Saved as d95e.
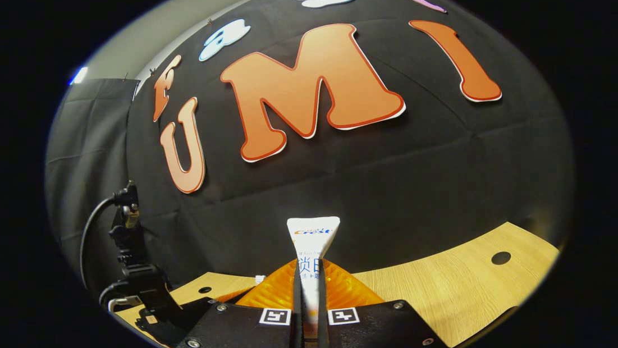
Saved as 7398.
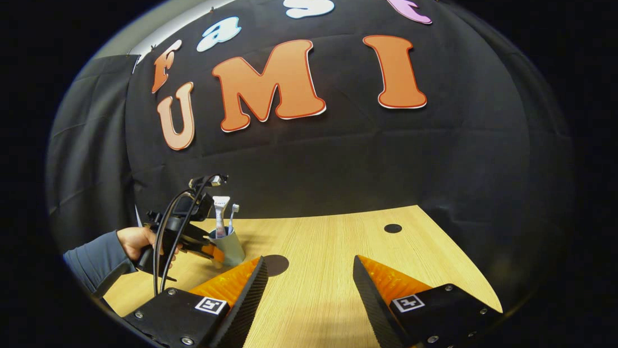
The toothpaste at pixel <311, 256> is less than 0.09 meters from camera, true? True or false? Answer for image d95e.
False.
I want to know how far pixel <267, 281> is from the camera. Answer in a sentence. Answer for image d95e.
From where the picture was taken, pixel <267, 281> is about 0.097 meters away.
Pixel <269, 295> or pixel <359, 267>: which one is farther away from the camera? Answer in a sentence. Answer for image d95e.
Of pixel <269, 295> and pixel <359, 267>, the one with the larger depth is pixel <359, 267>.
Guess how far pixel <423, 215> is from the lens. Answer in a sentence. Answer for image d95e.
Seen from the camera, pixel <423, 215> lies at a depth of 0.308 meters.
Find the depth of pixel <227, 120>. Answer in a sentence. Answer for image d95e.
The range from the camera to pixel <227, 120> is 0.392 meters.
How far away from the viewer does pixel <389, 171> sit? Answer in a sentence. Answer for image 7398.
Looking through the camera, pixel <389, 171> is about 0.533 meters away.
